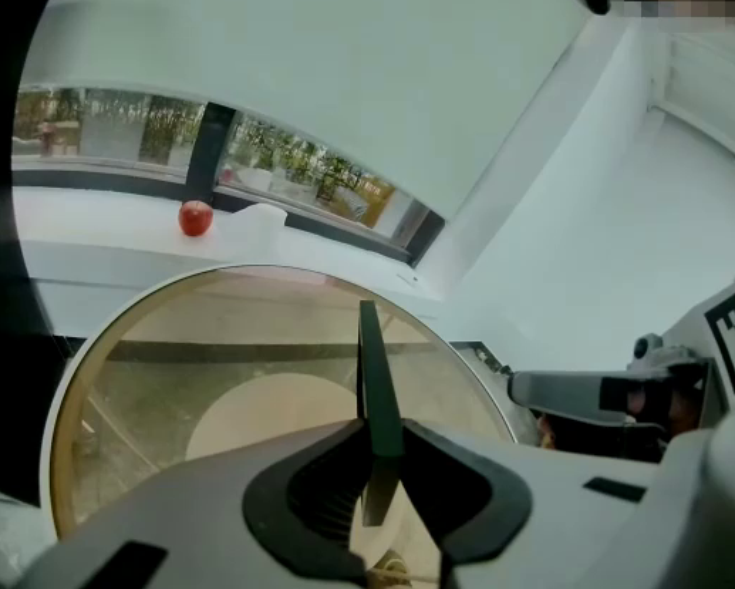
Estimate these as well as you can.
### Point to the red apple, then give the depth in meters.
(x=194, y=218), 0.399 m

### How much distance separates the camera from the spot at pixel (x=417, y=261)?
The camera is 1.036 m from the spot at pixel (x=417, y=261).

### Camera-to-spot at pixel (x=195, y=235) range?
0.422 m or so.

